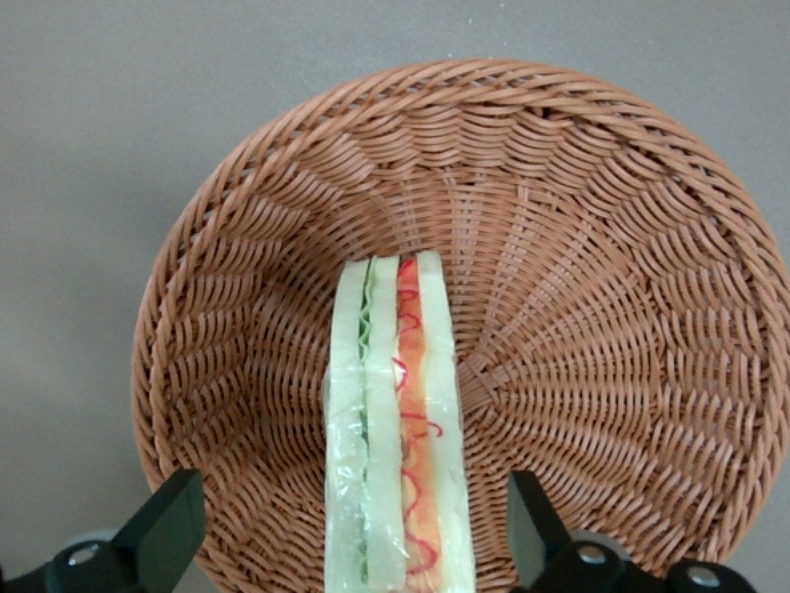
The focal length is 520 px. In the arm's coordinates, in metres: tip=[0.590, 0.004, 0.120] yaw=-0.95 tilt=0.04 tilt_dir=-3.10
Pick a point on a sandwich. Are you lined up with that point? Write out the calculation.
Sandwich: pixel (398, 439)
Going straight down, the gripper lands at: (364, 451)
Offset right in the image ~ 0.012 m
Offset up in the image ~ 0.003 m
Image right, in the arm's axes = (cos(yaw), sin(yaw)) = (cos(-0.95), sin(-0.95)) = (0.582, -0.813)
Image up, in the arm's axes = (-sin(yaw), cos(yaw)) = (0.813, 0.582)
Move = offset right * image right + offset up * image up = 0.012 * (0.582, -0.813) + 0.003 * (0.813, 0.582) = (0.009, -0.008) m
New position = tip + move = (0.590, 0.004) + (0.009, -0.008) = (0.599, -0.004) m
Distance to move = sqrt(0.009**2 + (-0.008)**2) = 0.012 m
Lined up (within 0.02 m)? 0.012 < 0.02, so yes
